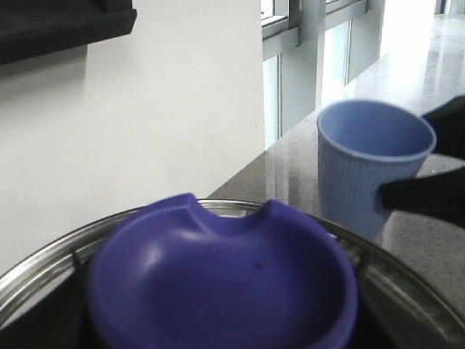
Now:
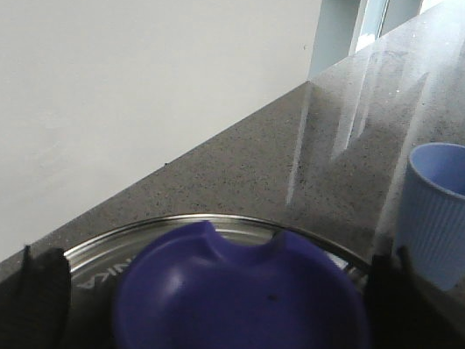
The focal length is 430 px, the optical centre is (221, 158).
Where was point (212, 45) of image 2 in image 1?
[170, 143]
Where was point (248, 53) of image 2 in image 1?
[203, 142]
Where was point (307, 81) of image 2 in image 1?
[265, 151]
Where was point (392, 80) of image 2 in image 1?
hidden
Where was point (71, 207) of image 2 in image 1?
hidden
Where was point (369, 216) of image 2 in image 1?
hidden
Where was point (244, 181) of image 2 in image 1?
hidden
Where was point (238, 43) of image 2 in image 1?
[193, 137]
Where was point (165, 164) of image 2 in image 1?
hidden
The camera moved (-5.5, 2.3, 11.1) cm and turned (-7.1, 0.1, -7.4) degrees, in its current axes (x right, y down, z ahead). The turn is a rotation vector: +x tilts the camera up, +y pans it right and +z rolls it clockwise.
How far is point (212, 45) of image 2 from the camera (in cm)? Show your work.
In image 1: (170, 143)
Lens distortion: small
Without the rotation = (170, 143) rotated by (7.1, -0.1, 7.4) degrees = (174, 83)
Shift in x = 174 - 212 = -38 px
Pixels from centre = 174 - 221 = -47 px
Depth = (focal length × move right - pixels from centre × move ahead) / shift = (430 × (-5.5) - (-47) × 11.1) / (-38) = (-2365 - (-521.7)) / (-38) = -1843.3 / (-38) = 48.5 cm
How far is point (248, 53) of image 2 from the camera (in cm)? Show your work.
In image 1: (203, 142)
Lens distortion: small
Without the rotation = (203, 142) rotated by (7.1, -0.1, 7.4) degrees = (208, 86)
Shift in x = 208 - 248 = -40 px
Pixels from centre = 208 - 221 = -13 px
Depth = (focal length × move right - pixels from centre × move ahead) / shift = (430 × (-5.5) - (-13) × 11.1) / (-40) = (-2365 - (-144.3)) / (-40) = -2220.7 / (-40) = 55.5 cm
